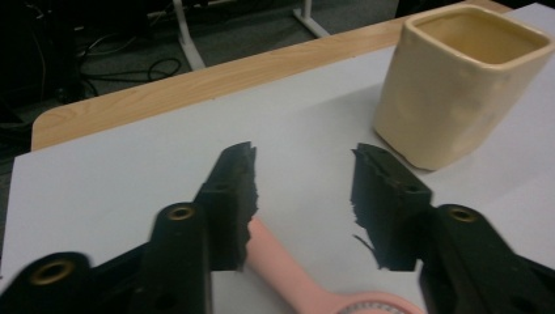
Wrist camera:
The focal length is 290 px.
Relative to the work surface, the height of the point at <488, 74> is 4 inches.
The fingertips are 5 inches off the work surface.
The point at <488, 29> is 4 inches above the work surface.
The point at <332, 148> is 0 inches above the work surface.
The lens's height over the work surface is 8 inches.
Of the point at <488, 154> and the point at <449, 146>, the point at <449, 146> is higher.
